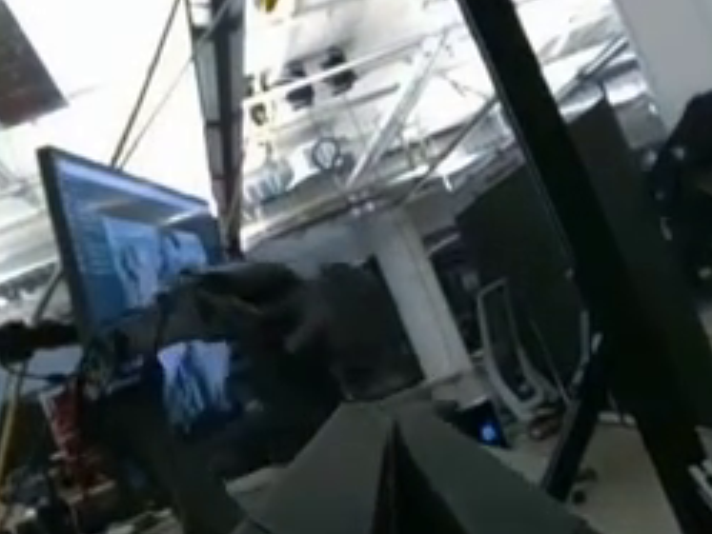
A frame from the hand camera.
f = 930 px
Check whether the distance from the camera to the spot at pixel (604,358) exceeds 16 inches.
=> Yes
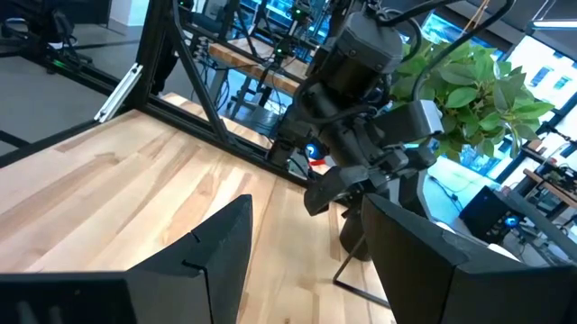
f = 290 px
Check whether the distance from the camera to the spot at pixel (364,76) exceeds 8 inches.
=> Yes
